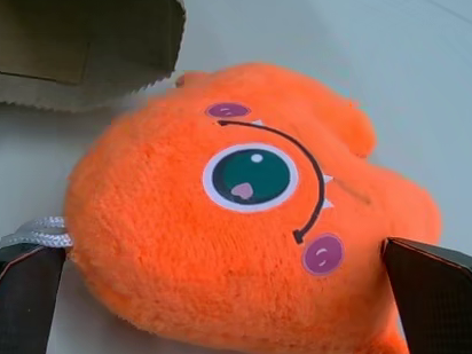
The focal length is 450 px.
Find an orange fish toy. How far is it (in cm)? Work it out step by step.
Pixel: (237, 229)
Endpoints: (76, 167), (382, 240)
Span in pixels = sqrt((382 - 76)^2 + (240 - 167)^2) = 315 px
True span: about 7.2 cm
Distance from the camera = focal length * true span / span in pixels = 450 * 7.2 / 315 = 10.3 cm
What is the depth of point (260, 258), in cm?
9.3
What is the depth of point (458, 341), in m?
0.072
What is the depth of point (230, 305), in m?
0.091
